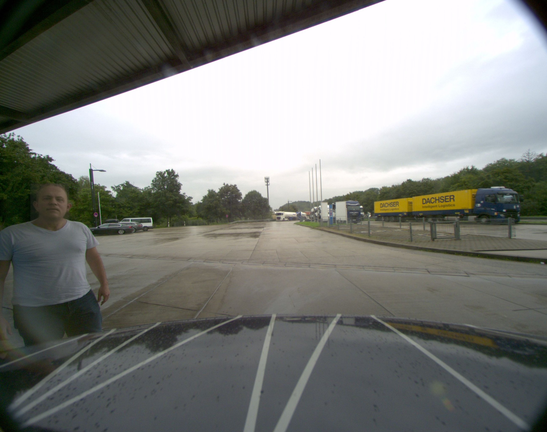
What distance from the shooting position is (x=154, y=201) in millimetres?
40653

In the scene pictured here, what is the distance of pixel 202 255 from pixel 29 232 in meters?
7.59

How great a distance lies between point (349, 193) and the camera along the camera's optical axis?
78.0 metres

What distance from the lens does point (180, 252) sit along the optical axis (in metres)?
9.53

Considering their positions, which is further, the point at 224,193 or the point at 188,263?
the point at 224,193

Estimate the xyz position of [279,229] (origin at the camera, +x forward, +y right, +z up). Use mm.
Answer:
(23527, 629, -1399)

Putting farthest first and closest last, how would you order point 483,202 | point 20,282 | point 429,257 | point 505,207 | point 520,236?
point 483,202, point 505,207, point 520,236, point 429,257, point 20,282

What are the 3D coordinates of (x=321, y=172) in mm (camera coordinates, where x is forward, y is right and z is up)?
(29007, 7081, 6884)

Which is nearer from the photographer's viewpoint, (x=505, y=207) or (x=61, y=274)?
(x=61, y=274)

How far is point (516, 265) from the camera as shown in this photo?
218 inches

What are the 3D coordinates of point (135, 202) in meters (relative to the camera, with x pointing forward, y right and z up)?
(41.10, -29.75, 3.42)

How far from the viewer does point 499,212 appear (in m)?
19.4

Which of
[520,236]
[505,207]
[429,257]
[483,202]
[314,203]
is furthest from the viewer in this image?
[314,203]

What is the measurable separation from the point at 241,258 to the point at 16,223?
6.62 metres

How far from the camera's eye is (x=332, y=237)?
14.3m

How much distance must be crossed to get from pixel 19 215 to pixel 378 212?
41828mm

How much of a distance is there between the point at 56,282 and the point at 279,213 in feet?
228

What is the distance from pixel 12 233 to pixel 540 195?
5349cm

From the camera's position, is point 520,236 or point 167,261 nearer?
point 167,261

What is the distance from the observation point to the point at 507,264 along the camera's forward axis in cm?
564

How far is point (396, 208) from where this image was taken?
3248cm

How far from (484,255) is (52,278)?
9.84 metres

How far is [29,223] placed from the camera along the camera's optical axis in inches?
53.0
